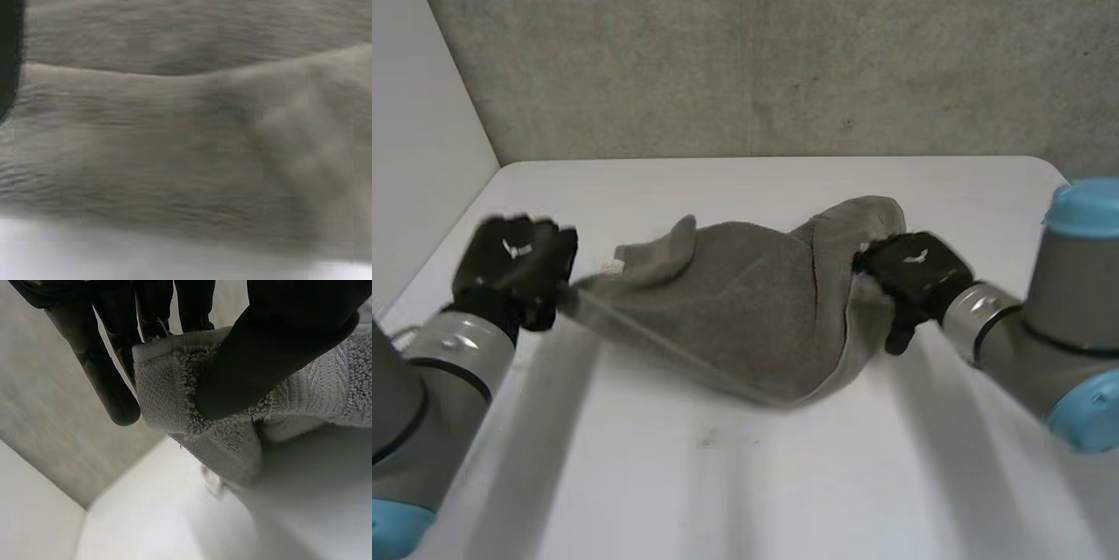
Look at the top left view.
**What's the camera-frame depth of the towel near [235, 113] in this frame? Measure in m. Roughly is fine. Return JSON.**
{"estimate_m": 0.22}

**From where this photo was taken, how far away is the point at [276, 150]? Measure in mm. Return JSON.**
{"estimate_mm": 220}

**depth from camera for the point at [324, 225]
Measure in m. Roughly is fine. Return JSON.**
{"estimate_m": 0.21}

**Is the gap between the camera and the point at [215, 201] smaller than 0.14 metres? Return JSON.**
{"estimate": false}

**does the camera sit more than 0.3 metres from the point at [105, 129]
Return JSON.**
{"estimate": false}

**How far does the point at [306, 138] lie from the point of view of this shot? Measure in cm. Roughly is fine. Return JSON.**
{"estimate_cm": 23}

